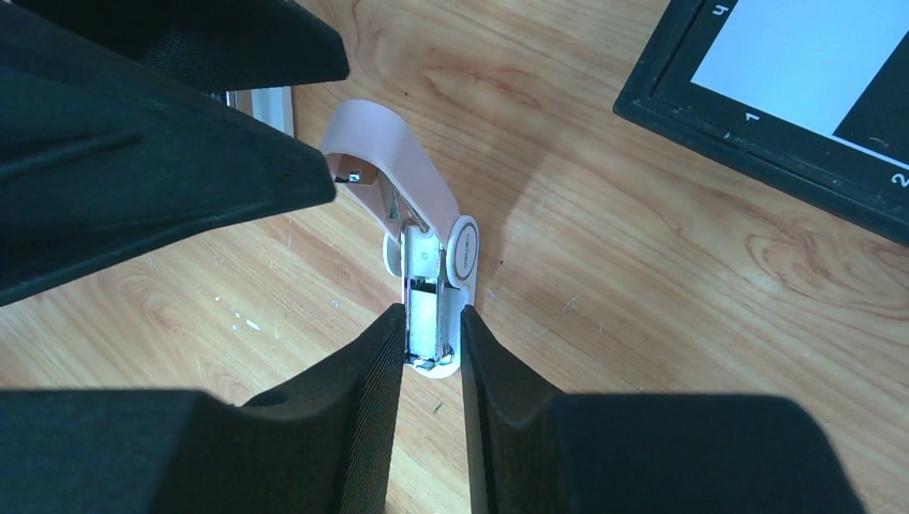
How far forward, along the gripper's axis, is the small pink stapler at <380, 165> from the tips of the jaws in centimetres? 0.9
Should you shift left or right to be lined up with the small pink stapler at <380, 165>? left
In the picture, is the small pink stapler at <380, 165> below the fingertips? no
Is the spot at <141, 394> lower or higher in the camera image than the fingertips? lower
